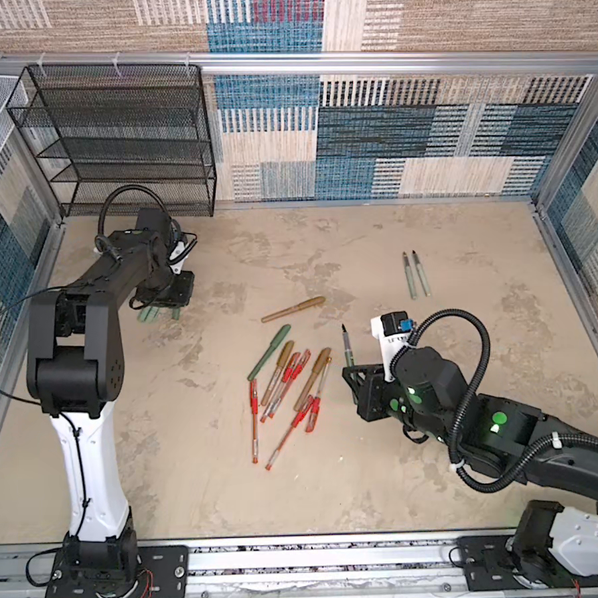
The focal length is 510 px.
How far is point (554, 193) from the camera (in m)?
1.215
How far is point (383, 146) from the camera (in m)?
1.145
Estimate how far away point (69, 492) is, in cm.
61.9
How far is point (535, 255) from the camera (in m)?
1.127
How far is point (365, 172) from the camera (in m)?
1.205
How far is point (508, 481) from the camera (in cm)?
53.2
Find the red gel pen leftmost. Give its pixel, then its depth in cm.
(253, 393), 92.1 cm
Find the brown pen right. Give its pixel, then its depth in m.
(325, 354), 0.967 m
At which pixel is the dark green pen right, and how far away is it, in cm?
(282, 333), 99.4 cm
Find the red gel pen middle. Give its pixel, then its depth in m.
(304, 359), 0.962 m
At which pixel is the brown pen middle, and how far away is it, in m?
(286, 349), 0.974 m
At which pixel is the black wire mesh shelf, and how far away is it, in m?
(153, 126), 1.102 m
